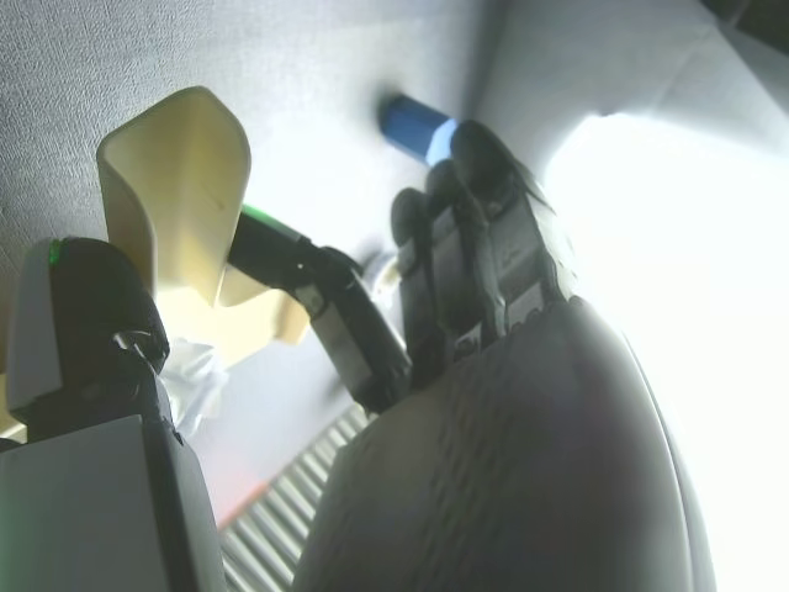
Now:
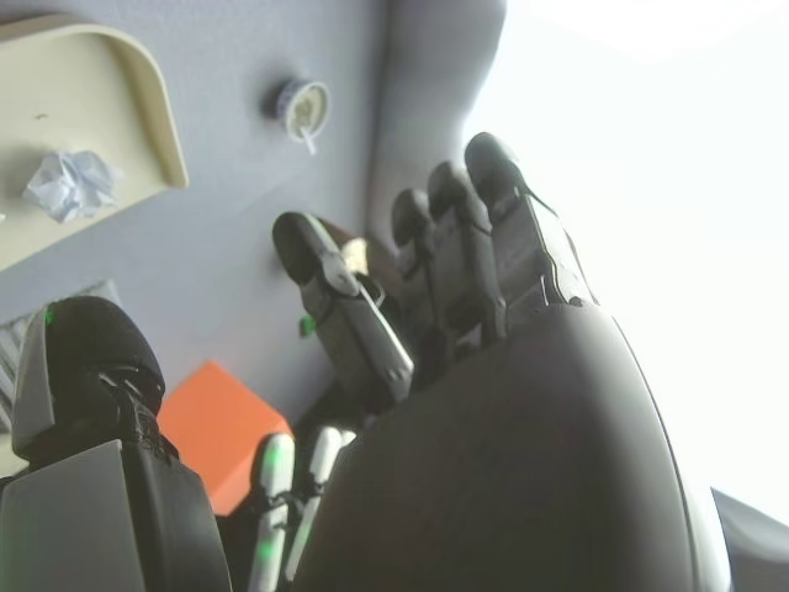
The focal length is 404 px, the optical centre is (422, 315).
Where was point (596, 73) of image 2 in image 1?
[629, 253]
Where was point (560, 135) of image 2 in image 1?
[596, 293]
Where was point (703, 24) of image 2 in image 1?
[720, 230]
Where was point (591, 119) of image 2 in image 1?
[624, 284]
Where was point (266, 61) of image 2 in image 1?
[366, 241]
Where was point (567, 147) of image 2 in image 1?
[602, 303]
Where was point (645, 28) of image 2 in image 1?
[673, 229]
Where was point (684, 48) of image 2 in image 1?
[705, 245]
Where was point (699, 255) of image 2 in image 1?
[723, 396]
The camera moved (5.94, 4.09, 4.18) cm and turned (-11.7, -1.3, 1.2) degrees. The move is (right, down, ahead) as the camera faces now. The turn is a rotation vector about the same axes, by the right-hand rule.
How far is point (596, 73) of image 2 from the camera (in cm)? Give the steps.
Match in image 1: (629, 253)
Lens distortion: small
With the camera's turn undone = (629, 253) rotated by (11.7, 1.3, -1.2) degrees = (651, 158)
Disparity in y = 158 - 73 = 85 px
Pixels from centre = 158 - 315 = -157 px
Depth = (focal length * move down - pixels from centre * move ahead) / disparity = (404 * 4.09 - (-157) * 4.18) / 85 = (1652.36 - (-656.26)) / 85 = 2308.62 / 85 = 27.2 cm
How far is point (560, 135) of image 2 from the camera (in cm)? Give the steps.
Match in image 1: (596, 293)
Lens distortion: small
With the camera's turn undone = (596, 293) rotated by (11.7, 1.3, -1.2) degrees = (612, 203)
Disparity in y = 203 - 135 = 68 px
Pixels from centre = 203 - 315 = -112 px
Depth = (focal length * move down - pixels from centre * move ahead) / disparity = (404 * 4.09 - (-112) * 4.18) / 68 = (1652.36 - (-468.16)) / 68 = 2120.52 / 68 = 31.2 cm
